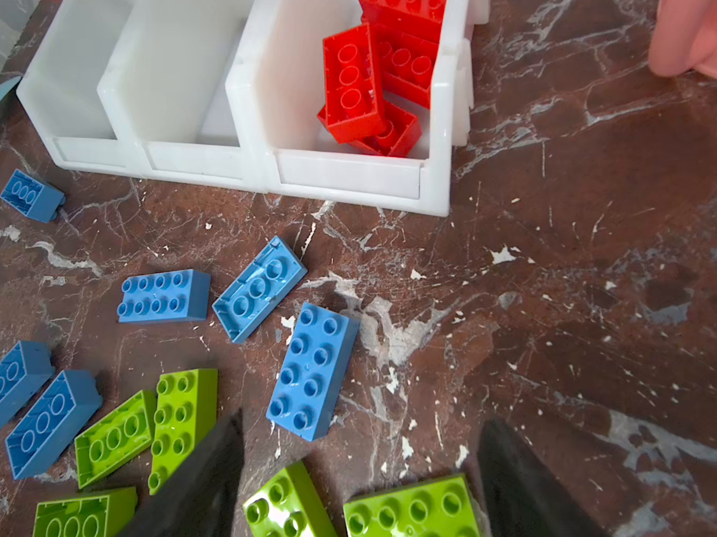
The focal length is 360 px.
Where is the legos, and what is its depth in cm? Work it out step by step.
Position in the image: (311, 370)
Opposite edges: (283, 363), (341, 382)
Apparent size = sqrt((341 - 283)^2 + (382 - 363)^2) = 61 px
True size: about 3.5 cm
Depth = focal length * true size / apparent size = 360 * 3.5 / 61 = 20.7 cm
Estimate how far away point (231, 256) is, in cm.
27.4
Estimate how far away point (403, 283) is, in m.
0.221
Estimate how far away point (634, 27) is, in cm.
21.9
